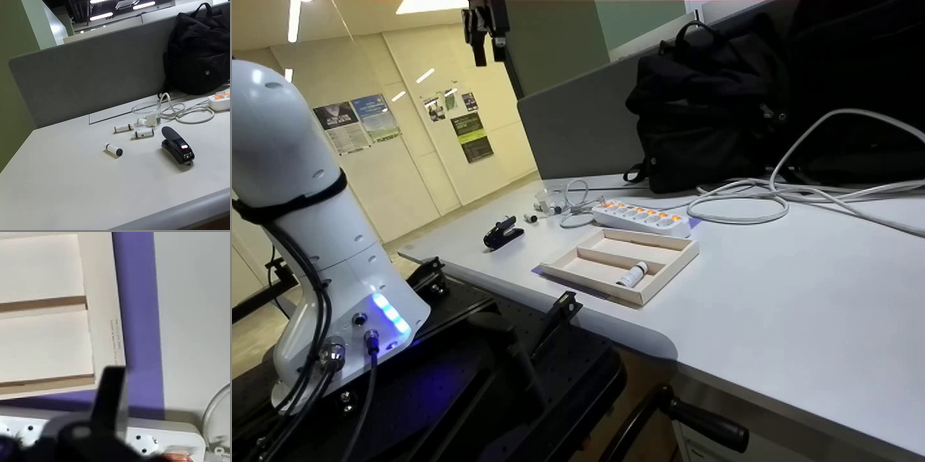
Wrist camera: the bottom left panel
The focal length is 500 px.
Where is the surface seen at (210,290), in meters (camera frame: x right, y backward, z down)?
(0.116, -0.593, -0.068)

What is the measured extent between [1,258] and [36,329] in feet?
0.291

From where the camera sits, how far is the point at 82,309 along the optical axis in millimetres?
575

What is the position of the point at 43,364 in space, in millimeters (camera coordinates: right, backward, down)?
(-83, -598, 20)

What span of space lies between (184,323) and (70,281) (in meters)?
0.146

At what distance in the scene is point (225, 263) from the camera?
1.928ft

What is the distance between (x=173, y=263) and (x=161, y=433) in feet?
0.667

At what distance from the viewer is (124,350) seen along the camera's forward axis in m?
0.602

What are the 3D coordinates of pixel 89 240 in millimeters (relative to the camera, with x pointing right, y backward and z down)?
(-28, -568, -121)

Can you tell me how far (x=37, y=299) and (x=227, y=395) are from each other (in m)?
0.262

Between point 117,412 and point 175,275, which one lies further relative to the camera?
point 175,275

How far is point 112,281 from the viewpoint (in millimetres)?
569

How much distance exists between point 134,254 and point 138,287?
0.038 m

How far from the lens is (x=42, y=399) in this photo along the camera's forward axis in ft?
2.007

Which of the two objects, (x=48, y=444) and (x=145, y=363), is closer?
(x=48, y=444)

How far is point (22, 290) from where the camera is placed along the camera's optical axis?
580mm

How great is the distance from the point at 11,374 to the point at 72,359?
71 millimetres

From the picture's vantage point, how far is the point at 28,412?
1.971ft

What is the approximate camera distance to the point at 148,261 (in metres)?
0.583

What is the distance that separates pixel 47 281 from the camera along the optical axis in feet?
1.902
